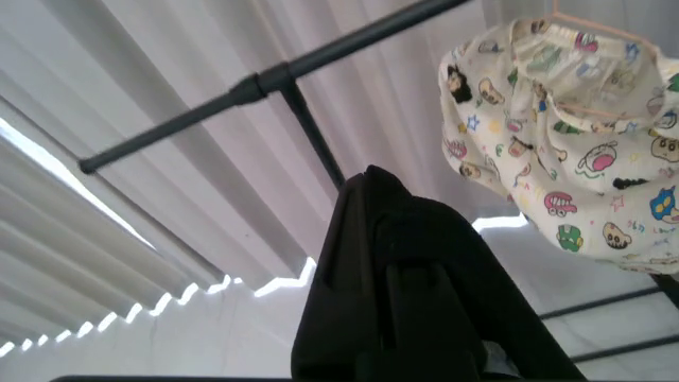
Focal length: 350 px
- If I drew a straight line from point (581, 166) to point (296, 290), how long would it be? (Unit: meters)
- 1.275 m
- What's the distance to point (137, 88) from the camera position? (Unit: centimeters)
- 89.6 cm
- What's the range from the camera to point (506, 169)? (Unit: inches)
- 25.3 in
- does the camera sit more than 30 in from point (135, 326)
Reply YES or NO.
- YES
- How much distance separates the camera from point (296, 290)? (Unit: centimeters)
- 156.1 cm
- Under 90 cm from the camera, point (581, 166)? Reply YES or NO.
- YES
